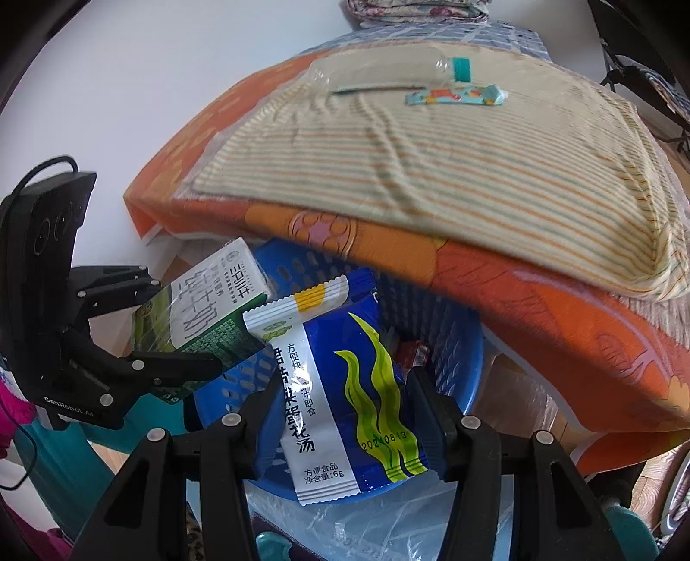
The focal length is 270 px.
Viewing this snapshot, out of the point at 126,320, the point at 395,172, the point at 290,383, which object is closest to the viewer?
the point at 290,383

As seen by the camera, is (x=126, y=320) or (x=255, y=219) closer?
(x=255, y=219)

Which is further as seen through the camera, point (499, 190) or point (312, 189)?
point (312, 189)

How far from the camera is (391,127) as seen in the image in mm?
193

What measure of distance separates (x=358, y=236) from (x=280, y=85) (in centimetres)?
49.1

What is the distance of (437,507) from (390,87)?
0.57 m

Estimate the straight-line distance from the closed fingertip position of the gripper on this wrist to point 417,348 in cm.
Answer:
24.1

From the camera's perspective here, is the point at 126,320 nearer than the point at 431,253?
No

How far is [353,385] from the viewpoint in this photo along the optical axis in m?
0.10

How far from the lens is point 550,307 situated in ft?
0.37

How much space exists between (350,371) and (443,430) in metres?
0.05

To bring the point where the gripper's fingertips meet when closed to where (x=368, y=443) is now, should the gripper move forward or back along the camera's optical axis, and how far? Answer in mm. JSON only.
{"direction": "back", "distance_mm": 32}

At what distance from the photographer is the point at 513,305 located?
0.12 m

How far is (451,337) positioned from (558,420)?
30.1 centimetres

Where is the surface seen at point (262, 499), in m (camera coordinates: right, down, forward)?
(-0.156, 0.364, 0.364)

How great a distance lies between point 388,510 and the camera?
12.24 inches

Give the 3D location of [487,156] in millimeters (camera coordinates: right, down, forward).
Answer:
(103, -107, 156)

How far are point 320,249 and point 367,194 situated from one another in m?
0.05

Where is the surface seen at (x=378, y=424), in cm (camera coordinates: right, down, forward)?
(1.3, 5.1, 10.0)

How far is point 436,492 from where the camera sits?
30.8 cm

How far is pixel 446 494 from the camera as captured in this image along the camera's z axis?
0.30 m

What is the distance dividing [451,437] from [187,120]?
3.376 ft

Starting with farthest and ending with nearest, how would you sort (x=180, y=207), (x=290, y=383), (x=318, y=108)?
1. (x=180, y=207)
2. (x=318, y=108)
3. (x=290, y=383)

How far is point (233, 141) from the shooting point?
272 mm

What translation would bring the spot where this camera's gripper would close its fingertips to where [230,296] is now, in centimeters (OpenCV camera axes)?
(-6.6, -3.9, 0.7)

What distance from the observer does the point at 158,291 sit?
0.522ft

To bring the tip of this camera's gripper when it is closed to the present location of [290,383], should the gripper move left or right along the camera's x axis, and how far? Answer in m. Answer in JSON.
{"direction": "left", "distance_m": 0.025}
